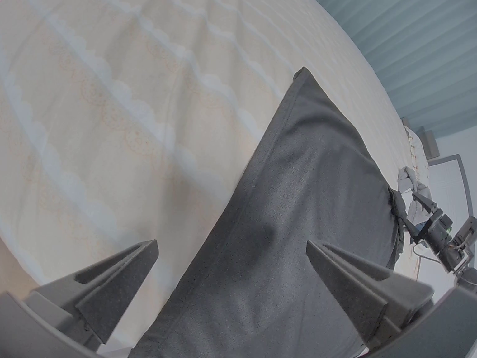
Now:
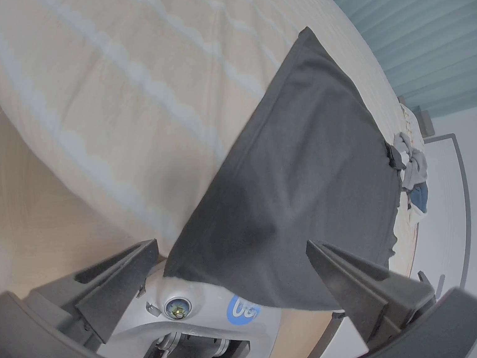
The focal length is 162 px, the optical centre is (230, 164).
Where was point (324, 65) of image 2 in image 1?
[323, 115]
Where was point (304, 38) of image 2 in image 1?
[299, 83]
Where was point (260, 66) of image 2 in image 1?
[233, 145]
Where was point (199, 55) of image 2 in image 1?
[146, 147]
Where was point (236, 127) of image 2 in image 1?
[192, 245]
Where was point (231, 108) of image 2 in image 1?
[186, 221]
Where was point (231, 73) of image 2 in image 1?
[189, 168]
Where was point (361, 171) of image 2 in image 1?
[357, 238]
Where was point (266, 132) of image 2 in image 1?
[231, 245]
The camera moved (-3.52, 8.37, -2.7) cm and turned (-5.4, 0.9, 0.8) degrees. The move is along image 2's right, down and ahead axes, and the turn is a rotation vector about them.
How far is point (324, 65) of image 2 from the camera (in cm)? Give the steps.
In image 1: (323, 115)
Lens distortion: too large to triangulate
Estimated depth ≈ 23.7 cm
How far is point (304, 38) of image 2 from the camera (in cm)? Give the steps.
In image 1: (299, 83)
Lens distortion: too large to triangulate
Estimated depth ≈ 22.7 cm
